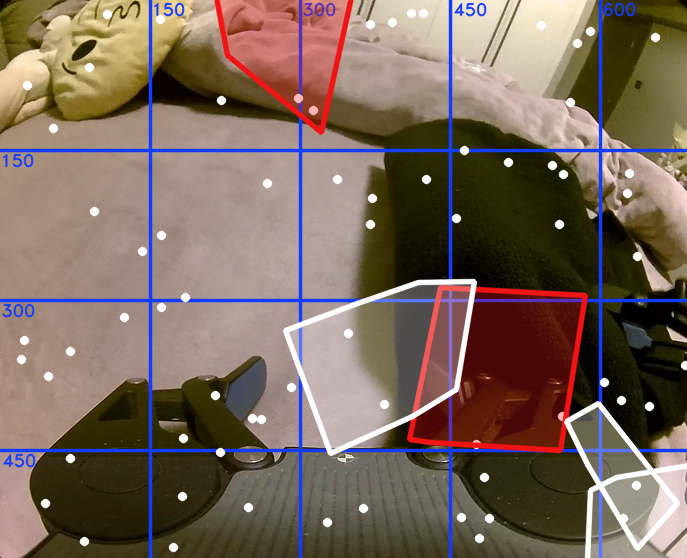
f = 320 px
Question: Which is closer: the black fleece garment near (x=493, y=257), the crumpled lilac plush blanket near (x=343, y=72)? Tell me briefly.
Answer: The nearer one is the black fleece garment.

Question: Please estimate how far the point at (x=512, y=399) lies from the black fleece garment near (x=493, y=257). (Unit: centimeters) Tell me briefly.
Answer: That's roughly 6.0cm.

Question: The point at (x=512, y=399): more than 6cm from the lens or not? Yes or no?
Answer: yes

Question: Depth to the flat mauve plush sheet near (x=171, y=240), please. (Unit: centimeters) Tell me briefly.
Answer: Roughly 19.6cm from the viewpoint.

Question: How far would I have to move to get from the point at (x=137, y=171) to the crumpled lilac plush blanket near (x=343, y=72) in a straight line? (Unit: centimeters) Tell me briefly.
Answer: I get 27.0cm.

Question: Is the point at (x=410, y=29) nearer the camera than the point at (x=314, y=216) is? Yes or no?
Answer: no

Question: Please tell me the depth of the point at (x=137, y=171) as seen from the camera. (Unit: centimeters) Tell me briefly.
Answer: It's 23.8cm away.

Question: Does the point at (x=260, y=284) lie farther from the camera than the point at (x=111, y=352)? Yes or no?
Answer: yes

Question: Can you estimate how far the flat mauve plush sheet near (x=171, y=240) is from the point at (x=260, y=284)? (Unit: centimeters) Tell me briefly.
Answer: The distance is about 7.4cm.

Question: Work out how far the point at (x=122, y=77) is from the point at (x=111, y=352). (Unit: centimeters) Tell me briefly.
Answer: Best guess: 36.8cm.

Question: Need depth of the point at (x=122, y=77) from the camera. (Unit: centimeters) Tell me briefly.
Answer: The camera is 27.1cm from the point at (x=122, y=77).

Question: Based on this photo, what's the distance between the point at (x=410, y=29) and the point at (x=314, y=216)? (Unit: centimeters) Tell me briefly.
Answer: Close to 189.9cm.

